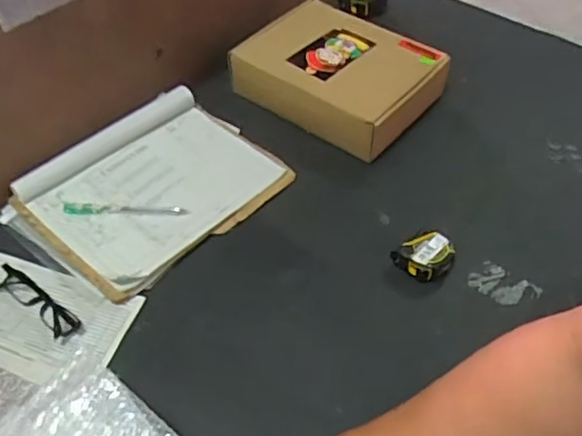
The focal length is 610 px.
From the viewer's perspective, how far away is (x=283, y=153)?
2.837 feet

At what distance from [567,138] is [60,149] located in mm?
712

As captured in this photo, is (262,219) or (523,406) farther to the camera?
(262,219)

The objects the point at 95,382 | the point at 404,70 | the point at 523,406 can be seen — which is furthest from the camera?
the point at 404,70

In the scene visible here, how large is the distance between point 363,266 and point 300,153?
0.21m

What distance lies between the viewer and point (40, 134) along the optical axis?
32.26 inches

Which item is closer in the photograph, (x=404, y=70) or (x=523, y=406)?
(x=523, y=406)

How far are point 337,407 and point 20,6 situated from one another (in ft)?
1.83

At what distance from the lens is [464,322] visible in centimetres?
68.3

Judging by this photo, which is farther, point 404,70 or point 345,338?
point 404,70

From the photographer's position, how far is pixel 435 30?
1.05 m

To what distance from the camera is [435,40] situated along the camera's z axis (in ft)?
3.40

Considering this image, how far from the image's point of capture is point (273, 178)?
82.1cm

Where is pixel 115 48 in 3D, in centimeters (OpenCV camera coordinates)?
(-23.2, -22.5, 81.7)

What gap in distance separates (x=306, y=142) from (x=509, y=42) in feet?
1.28

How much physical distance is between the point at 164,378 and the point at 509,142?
1.905 ft

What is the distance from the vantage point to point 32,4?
699 mm

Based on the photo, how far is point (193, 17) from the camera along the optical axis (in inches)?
33.82

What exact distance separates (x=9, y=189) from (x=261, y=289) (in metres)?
0.36

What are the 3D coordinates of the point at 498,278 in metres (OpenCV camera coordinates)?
(0.249, 0.072, 0.721)

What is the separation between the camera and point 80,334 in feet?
2.26

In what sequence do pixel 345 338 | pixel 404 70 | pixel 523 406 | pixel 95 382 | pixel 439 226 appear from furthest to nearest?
pixel 404 70 → pixel 439 226 → pixel 345 338 → pixel 95 382 → pixel 523 406

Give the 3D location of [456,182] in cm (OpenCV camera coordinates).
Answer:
(22.8, -4.9, 83.2)
